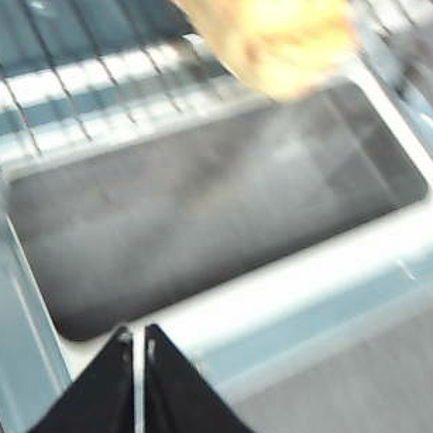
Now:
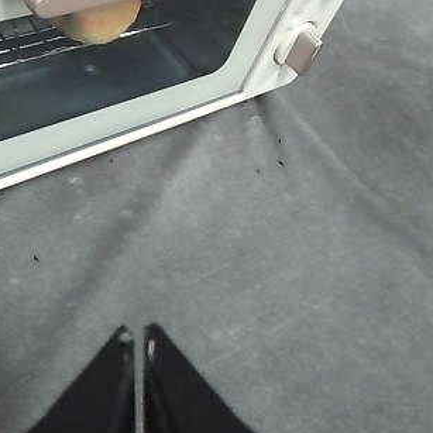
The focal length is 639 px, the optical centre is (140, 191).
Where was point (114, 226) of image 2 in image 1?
[197, 170]
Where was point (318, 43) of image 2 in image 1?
out of view
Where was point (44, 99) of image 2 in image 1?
[132, 13]
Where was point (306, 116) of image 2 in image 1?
out of view
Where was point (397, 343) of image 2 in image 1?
out of view
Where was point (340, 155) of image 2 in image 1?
out of view
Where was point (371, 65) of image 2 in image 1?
out of view
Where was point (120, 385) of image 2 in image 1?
on the gripper
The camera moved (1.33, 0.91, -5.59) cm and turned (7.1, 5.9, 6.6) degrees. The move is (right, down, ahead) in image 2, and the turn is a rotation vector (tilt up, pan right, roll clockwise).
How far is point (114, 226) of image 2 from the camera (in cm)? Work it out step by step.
Same point in image 1: (197, 170)
Lens distortion: small
With the camera's turn undone = (197, 170) rotated by (-7.1, -5.9, -6.6) degrees = (133, 247)
Disparity in y = 247 - 226 = 21 px
Pixels from centre = 247 - 191 = 56 px
Depth = (focal length × move down - pixels from centre × move ahead) / disparity = (639 × 0.91 - 56 × (-5.59)) / 21 = (581.49 - (-313.04)) / 21 = 894.53 / 21 = 42.6 cm
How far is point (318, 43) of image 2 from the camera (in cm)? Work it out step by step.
Same point in image 1: out of view, so can't triangulate
Depth by eye ≈ 46.3 cm
